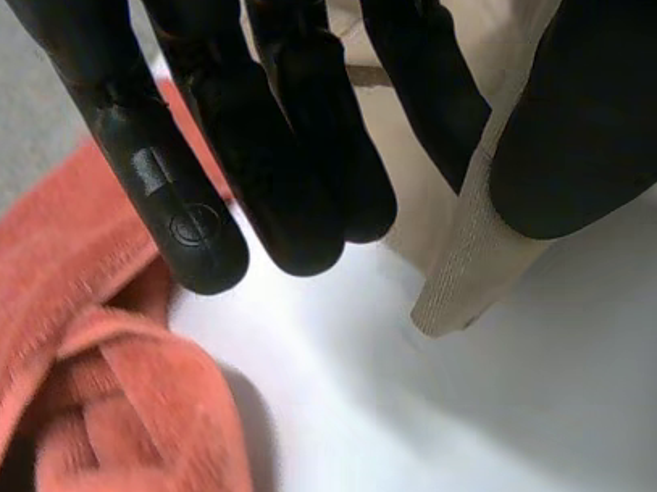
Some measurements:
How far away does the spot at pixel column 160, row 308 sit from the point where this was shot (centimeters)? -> 30.6 cm.
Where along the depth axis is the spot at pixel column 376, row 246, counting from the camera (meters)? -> 0.214 m.
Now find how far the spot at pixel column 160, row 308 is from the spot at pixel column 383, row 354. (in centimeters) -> 15.3 cm.
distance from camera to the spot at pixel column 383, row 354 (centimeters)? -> 18.5 cm.
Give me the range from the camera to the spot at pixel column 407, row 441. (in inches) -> 6.4 in.
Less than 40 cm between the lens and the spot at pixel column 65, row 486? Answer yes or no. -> Yes.
